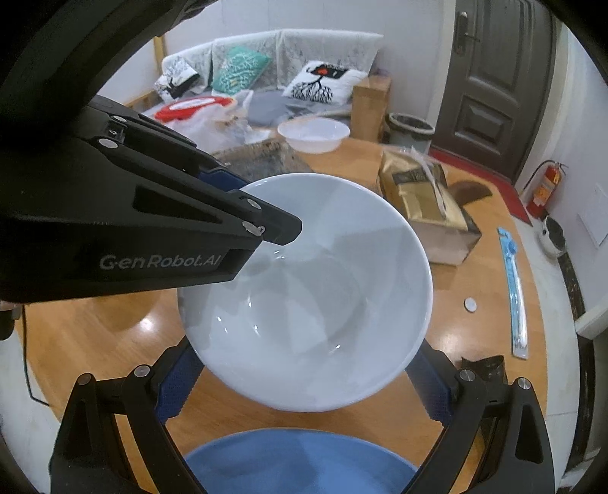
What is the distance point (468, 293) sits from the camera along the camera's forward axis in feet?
0.748

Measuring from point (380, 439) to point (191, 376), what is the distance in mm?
161

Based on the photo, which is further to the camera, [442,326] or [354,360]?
[442,326]

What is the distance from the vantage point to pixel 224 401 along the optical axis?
16.5 cm

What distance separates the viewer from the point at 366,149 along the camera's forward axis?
0.436 m

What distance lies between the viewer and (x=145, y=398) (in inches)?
2.13

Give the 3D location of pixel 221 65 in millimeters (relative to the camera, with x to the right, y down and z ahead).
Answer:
(-601, -1419, 1194)

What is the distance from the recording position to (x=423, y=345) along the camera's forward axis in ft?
0.292

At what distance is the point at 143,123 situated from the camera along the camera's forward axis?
0.077 meters

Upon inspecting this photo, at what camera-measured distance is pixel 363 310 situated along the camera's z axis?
0.446ft

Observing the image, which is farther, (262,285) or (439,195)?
(439,195)

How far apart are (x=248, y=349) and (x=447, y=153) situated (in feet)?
6.698

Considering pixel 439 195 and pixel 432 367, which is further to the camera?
pixel 439 195

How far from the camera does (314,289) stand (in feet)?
0.487

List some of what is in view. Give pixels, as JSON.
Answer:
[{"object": "blue plate", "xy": [300, 463]}]

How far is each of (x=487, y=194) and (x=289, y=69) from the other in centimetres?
144.6

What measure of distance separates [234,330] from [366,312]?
0.076 meters

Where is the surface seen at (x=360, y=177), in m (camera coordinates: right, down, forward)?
(0.095, -0.136, 0.368)
